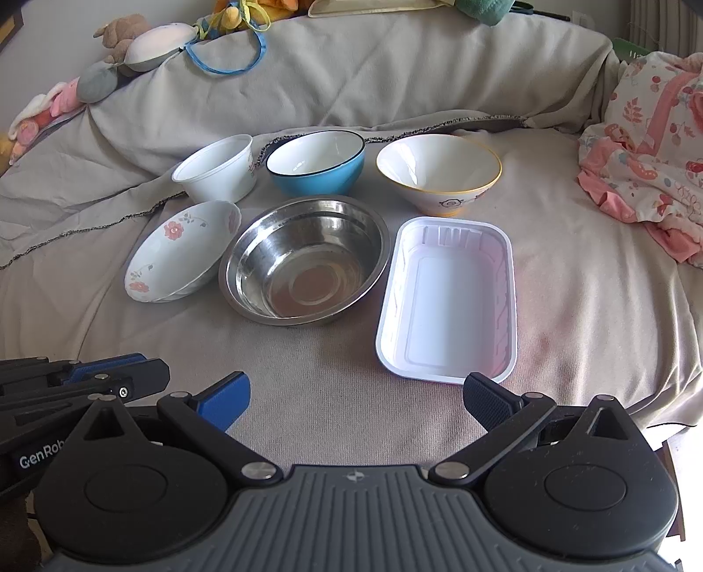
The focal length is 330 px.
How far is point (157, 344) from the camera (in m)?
0.341
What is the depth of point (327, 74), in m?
0.539
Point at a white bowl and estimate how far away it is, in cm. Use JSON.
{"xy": [179, 257], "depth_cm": 42.9}
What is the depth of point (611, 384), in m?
0.239
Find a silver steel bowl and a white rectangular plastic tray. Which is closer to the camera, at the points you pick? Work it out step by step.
Silver steel bowl: at (311, 255), depth ≈ 38.5 cm
White rectangular plastic tray: at (447, 322), depth ≈ 30.6 cm
Compare the depths: 30.6 < 38.5
Closer to the camera: white rectangular plastic tray
